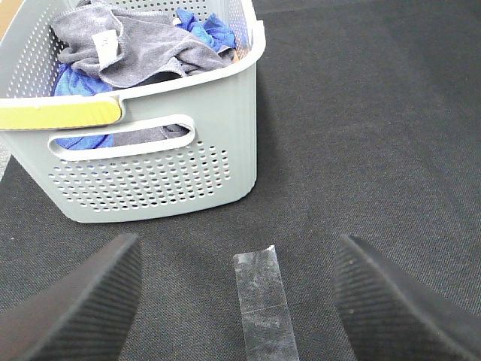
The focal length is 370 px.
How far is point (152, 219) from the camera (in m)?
0.421
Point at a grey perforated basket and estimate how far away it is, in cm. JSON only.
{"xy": [150, 173], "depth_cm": 34.8}
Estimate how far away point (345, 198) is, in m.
0.425
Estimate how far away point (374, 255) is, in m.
0.103
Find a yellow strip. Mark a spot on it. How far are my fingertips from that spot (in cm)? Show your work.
Where the fingertips would meet: pixel (238, 261), depth: about 12.1 cm
Yellow strip: pixel (59, 115), depth: about 26.5 cm
Ahead = object depth - fingertip depth = 26.5 - 12.1 = 14.4 cm
Right of the fingertips: about -12.7 cm
Down from the fingertips: about -6.6 cm
Distance = sqrt(ahead^2 + right^2 + down^2) = sqrt(14.4^2 + (-12.7)^2 + (-6.6)^2) = 20.3 cm
